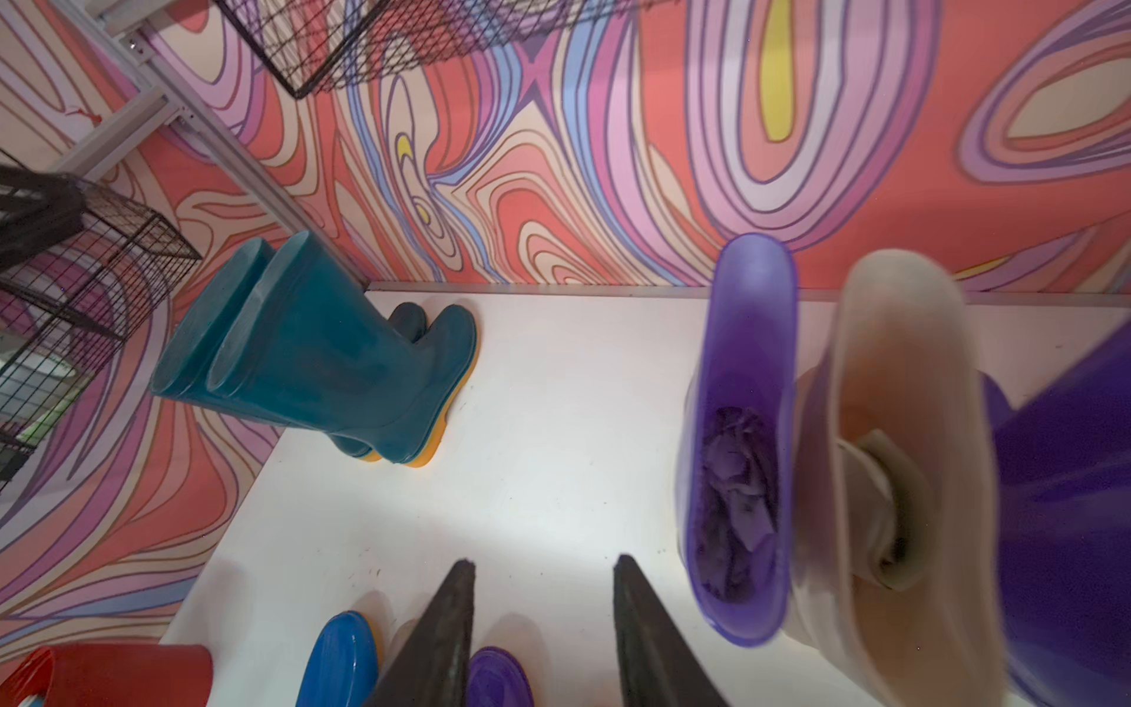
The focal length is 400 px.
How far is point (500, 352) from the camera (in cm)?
60.3
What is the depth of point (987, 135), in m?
0.332
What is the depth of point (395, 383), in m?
0.487
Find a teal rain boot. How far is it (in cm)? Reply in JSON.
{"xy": [316, 362], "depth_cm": 39.6}
